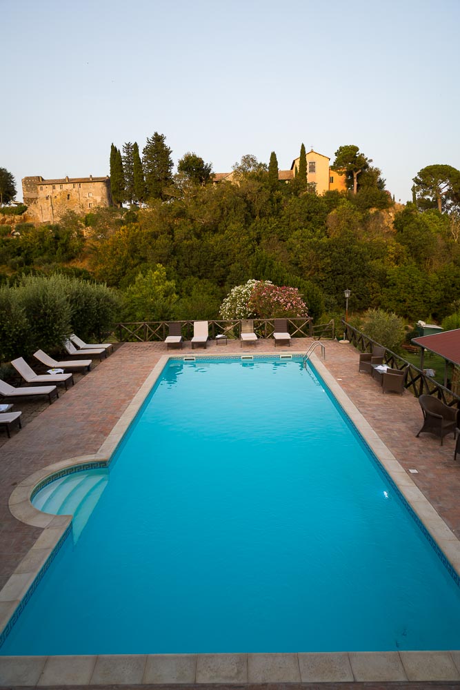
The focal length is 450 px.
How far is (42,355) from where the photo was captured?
12.7 meters

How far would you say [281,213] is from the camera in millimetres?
40906

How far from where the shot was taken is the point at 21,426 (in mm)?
8883

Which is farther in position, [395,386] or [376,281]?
[376,281]

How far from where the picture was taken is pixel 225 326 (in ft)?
62.7

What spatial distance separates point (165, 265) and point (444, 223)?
99.6 feet

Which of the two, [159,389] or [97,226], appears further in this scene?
[97,226]

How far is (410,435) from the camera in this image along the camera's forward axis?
812 centimetres

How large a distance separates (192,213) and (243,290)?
22130 millimetres

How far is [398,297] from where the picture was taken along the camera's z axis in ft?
116

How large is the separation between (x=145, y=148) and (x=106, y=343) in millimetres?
38582

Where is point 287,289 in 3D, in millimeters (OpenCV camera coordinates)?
(2420, -2347, 18891)

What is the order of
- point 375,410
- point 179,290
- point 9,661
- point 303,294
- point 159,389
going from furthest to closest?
point 179,290, point 303,294, point 159,389, point 375,410, point 9,661

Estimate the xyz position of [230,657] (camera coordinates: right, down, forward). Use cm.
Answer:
(1, 258, 369)

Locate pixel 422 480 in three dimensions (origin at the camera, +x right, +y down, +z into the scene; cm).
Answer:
(279, 196, 648)

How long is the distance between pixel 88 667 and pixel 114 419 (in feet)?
19.3

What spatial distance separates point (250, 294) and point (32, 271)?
2388 cm

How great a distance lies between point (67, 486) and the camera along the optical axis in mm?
6898

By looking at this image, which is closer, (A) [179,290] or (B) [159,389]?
(B) [159,389]

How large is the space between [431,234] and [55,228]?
121ft

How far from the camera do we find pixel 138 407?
999 centimetres

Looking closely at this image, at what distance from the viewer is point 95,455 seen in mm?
7539

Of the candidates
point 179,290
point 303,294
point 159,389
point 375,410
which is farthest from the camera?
point 179,290
